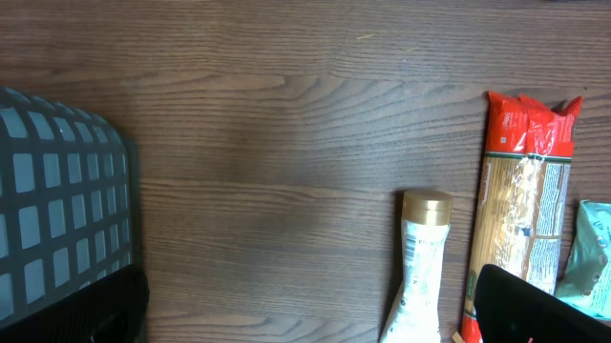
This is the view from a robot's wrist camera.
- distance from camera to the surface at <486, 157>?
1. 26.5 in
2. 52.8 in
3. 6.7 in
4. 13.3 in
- 4
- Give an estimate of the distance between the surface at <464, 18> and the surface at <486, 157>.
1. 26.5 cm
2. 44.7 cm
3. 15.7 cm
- 3
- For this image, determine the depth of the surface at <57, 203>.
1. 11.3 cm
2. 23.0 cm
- 2
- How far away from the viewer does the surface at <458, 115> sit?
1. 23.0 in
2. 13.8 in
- 2
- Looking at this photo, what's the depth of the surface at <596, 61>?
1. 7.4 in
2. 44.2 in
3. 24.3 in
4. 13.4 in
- 4
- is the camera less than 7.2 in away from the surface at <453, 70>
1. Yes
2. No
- 2
